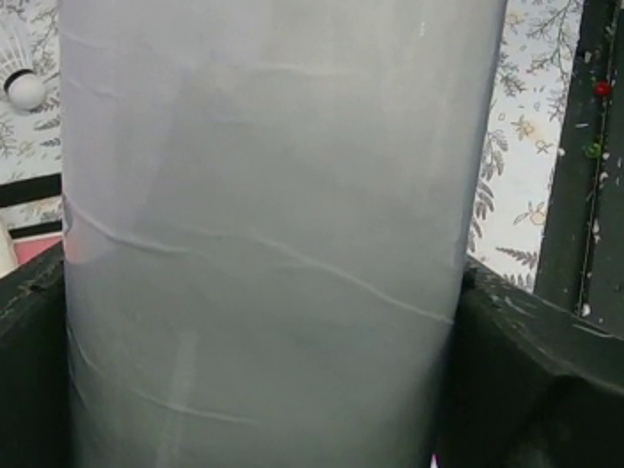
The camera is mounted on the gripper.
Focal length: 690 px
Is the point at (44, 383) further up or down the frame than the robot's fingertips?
down
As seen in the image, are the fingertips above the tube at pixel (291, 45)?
no
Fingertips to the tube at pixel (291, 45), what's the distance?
3.2 inches
